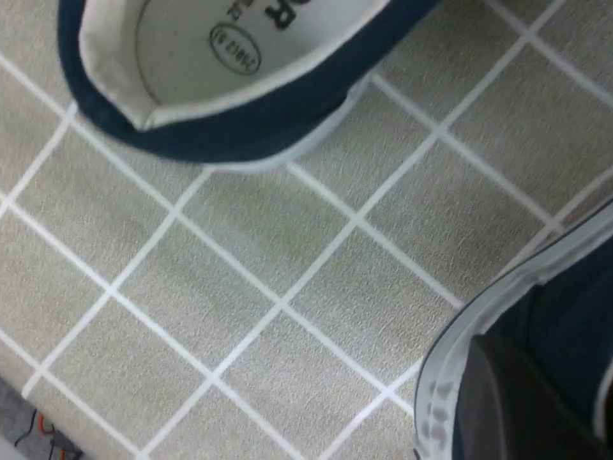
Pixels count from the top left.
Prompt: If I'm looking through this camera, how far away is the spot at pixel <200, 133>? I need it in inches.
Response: 4.7 inches.

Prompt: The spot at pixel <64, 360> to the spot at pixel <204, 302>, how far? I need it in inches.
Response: 2.2 inches.

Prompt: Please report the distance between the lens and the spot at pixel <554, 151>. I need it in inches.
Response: 7.3 inches.

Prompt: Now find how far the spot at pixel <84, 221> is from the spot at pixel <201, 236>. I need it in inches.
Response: 1.7 inches.

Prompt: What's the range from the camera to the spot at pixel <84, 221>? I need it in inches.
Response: 7.9 inches.

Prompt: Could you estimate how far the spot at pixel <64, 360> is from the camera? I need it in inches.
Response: 8.2 inches.

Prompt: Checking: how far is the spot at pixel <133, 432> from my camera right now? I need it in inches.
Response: 8.2 inches.

